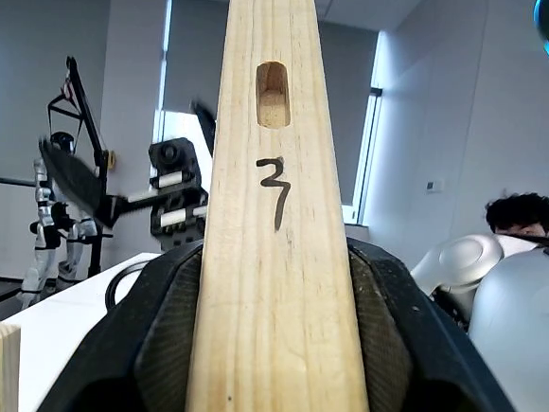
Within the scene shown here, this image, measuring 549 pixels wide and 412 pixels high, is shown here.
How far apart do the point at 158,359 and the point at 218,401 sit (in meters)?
0.02

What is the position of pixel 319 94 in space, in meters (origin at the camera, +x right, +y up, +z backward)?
(0.016, 0.038, -0.102)

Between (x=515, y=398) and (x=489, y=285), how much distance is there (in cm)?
7.6

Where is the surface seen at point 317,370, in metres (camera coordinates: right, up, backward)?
(0.010, -0.038, -0.064)

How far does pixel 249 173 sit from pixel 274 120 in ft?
0.09

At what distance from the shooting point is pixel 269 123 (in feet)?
0.34

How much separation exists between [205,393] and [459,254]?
0.962 feet

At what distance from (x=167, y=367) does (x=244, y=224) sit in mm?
39

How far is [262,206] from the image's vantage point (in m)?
0.08

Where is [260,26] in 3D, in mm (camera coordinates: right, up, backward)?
(-5, 69, -115)

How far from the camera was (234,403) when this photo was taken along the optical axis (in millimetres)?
61

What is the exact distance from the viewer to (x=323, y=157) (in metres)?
0.09

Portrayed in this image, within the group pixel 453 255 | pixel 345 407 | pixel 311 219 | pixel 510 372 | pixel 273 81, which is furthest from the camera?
pixel 453 255

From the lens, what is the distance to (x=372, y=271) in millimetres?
70

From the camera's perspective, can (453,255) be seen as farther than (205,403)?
Yes

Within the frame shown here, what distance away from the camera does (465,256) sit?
0.893 ft

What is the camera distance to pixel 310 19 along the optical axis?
0.12 meters

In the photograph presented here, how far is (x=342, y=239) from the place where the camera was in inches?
3.14

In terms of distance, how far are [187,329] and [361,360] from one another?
4.3 cm

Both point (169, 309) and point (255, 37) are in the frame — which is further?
point (255, 37)

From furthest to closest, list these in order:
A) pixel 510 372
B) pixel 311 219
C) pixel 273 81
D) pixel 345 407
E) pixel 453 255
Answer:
pixel 453 255 → pixel 510 372 → pixel 273 81 → pixel 311 219 → pixel 345 407

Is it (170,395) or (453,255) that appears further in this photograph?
(453,255)

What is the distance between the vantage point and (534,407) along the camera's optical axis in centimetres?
14.1
